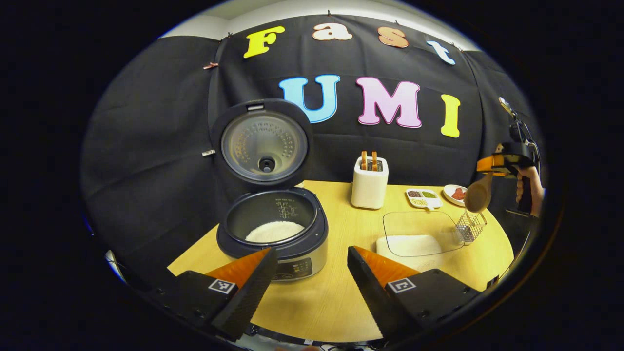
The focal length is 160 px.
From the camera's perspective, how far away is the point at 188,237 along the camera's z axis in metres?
0.653

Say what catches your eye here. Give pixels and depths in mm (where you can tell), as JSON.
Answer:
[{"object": "wooden spoon", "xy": [477, 195]}, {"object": "rice cooker", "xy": [273, 243], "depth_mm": 236}, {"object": "wire chopstick holder", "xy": [470, 226]}, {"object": "white toaster", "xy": [369, 183], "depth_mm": 503}, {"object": "small divided dish", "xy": [423, 197], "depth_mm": 544}, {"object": "wooden table", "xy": [331, 302]}]

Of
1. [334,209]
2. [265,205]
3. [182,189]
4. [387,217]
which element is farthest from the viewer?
[182,189]

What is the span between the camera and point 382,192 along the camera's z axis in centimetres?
51.2

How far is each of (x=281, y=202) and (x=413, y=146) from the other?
714 mm

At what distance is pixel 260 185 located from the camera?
15.84 inches

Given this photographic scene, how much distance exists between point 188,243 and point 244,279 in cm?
97.8

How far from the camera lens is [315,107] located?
0.747 meters

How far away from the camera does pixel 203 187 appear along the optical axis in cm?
81.1

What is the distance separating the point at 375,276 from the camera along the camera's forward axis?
0.081 m

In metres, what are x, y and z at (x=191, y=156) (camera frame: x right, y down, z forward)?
(-0.719, -0.150, 0.711)

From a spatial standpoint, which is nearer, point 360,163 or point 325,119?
point 360,163

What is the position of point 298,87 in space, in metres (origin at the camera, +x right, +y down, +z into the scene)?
(-0.076, -0.571, 0.717)

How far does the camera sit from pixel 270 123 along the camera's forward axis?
31.3 centimetres

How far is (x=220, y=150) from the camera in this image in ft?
1.066

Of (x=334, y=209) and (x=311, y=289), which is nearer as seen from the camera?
(x=311, y=289)

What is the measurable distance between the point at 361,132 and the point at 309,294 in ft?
2.575

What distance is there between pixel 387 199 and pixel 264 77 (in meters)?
1.008
